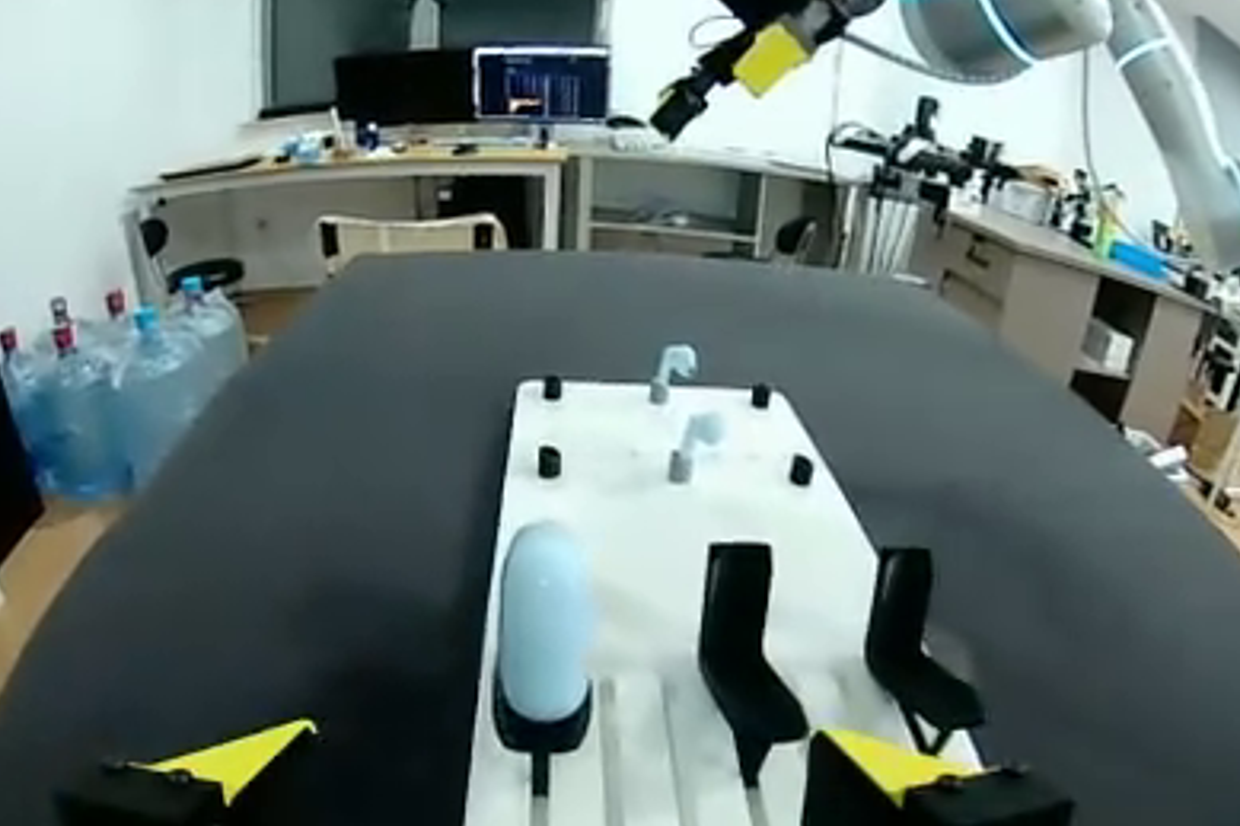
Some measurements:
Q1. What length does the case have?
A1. 0.051 m.

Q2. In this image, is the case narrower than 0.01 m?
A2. No.

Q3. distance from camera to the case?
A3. 0.163 m.

